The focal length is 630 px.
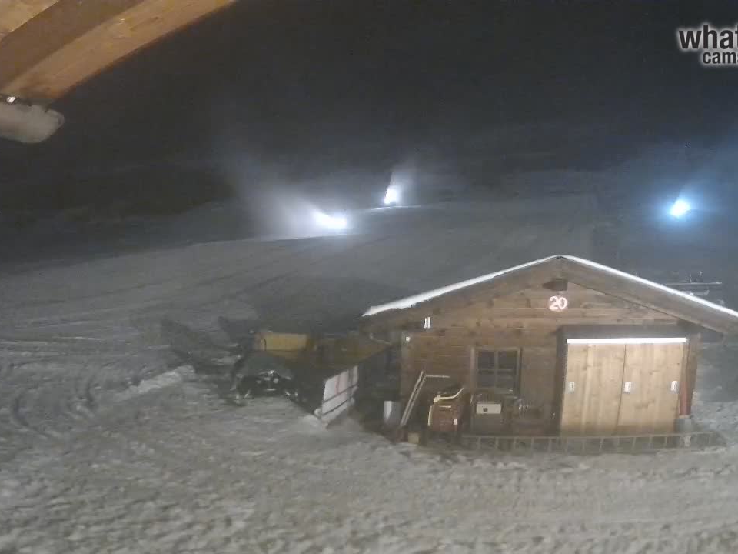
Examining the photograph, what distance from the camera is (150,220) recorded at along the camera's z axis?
4056 cm

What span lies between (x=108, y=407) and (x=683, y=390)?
11.3 m

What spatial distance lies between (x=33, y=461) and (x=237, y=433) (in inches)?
137

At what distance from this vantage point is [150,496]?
890 cm

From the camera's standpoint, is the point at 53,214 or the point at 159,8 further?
the point at 53,214

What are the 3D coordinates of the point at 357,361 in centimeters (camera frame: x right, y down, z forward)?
(-31, 213, 1592)

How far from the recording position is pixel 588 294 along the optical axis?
470 inches

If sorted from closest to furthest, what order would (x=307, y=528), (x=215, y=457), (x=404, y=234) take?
(x=307, y=528) < (x=215, y=457) < (x=404, y=234)

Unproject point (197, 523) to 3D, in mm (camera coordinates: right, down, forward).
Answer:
(-2274, 3276, 8211)

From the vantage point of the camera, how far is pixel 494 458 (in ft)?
36.3

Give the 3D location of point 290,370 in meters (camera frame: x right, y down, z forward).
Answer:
(-1.81, 2.16, 14.43)

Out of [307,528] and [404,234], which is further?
[404,234]

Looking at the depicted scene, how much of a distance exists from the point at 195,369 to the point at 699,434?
10926 mm

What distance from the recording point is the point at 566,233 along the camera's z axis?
34546 millimetres

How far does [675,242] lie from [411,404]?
26.8 m

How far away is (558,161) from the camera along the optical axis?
172ft

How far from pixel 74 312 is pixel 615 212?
33311mm

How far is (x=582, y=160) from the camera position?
5238cm

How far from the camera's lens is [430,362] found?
12.4 meters

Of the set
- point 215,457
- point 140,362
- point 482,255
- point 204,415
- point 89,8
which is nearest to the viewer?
point 89,8

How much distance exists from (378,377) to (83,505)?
26.8ft

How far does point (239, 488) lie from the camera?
941 cm
